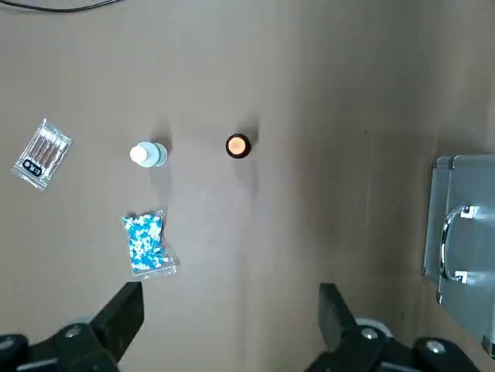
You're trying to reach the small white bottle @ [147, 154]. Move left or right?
left
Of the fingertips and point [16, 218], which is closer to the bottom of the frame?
the fingertips
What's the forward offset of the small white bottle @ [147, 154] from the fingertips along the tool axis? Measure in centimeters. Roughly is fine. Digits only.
38
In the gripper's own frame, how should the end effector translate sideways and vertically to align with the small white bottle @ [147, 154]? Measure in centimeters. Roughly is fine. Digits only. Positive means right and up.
[-18, 7]
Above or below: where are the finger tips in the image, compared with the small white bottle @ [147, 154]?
below
